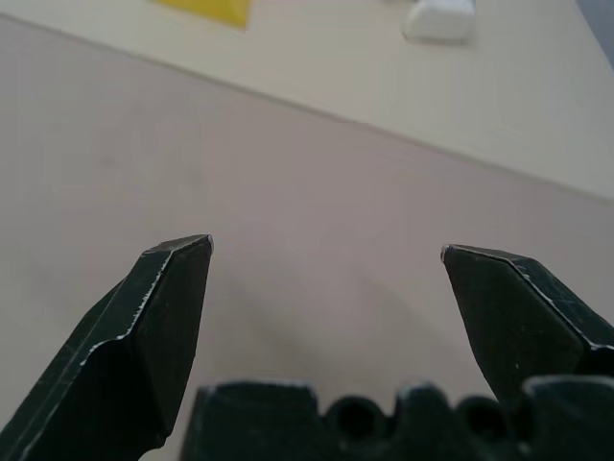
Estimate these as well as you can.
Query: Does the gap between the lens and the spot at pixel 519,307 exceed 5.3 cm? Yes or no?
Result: Yes.
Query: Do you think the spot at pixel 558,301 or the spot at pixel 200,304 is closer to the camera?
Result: spot at pixel 558,301
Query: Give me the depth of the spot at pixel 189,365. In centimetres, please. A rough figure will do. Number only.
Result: 8
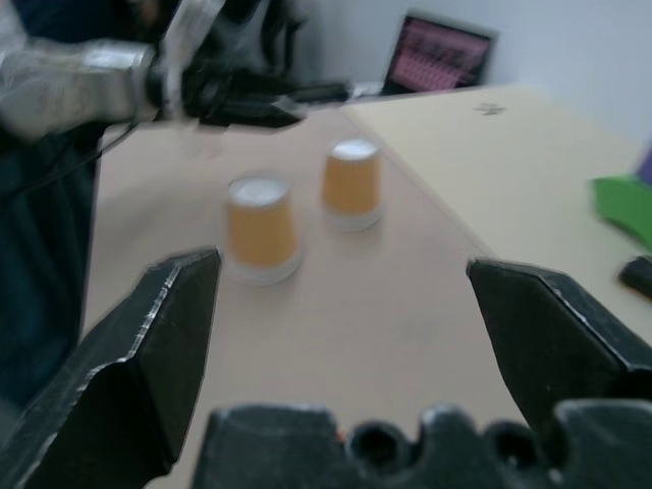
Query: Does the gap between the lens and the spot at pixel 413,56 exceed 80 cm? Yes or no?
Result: Yes.
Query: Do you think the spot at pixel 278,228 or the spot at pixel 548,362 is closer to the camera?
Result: spot at pixel 548,362
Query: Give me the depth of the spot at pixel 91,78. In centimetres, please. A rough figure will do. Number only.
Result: 33
